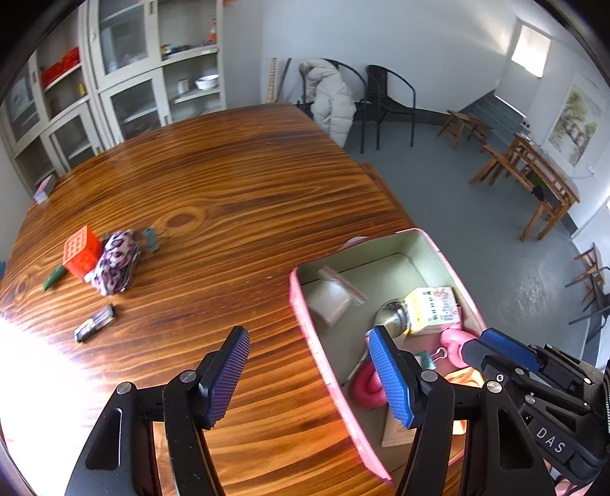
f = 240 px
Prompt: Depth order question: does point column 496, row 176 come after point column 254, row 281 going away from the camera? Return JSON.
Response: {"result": true}

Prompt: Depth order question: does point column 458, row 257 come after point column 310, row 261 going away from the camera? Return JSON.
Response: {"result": true}

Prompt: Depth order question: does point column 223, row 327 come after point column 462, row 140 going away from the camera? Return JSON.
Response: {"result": false}

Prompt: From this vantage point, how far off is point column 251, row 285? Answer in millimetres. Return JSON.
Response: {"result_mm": 270}

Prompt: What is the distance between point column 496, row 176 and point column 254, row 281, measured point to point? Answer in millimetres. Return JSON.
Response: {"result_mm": 2824}

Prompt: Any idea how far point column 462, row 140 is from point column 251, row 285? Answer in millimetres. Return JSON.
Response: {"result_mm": 3700}

